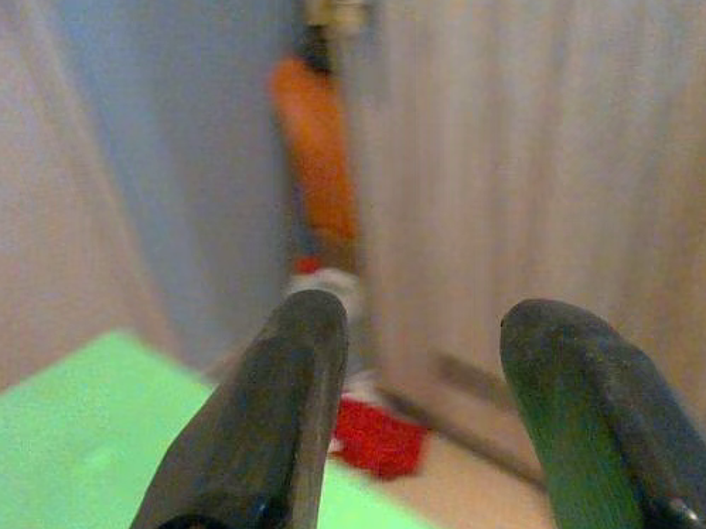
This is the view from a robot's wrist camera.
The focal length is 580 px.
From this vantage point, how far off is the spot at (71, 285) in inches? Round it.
Roughly 35 inches.
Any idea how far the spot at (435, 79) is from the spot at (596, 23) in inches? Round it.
Roughly 8 inches.
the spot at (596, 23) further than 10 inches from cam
Yep.
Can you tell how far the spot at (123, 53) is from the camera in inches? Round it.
Roughly 34 inches.
